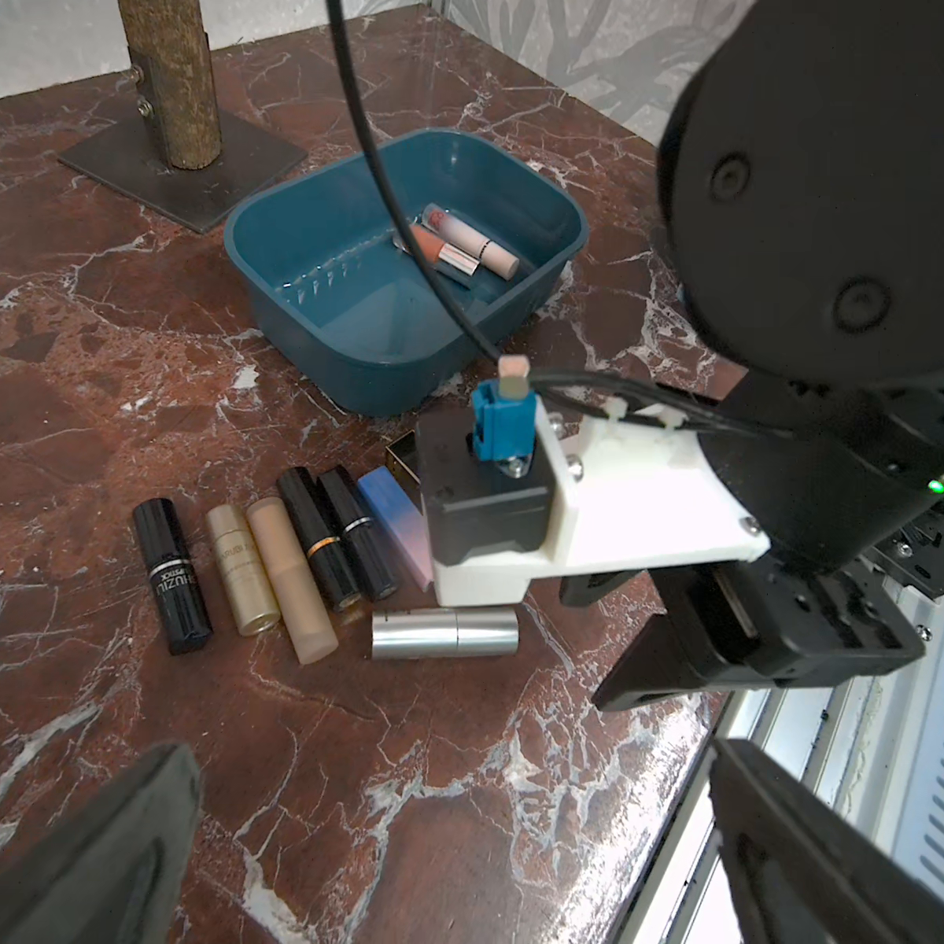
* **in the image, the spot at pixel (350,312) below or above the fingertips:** Above.
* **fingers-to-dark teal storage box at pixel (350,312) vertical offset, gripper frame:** Up by 7 mm.
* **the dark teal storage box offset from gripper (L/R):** Left by 73 mm.
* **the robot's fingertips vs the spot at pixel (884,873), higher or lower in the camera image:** Higher.
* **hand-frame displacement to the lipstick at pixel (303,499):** Left by 80 mm / down by 58 mm / forward by 191 mm.
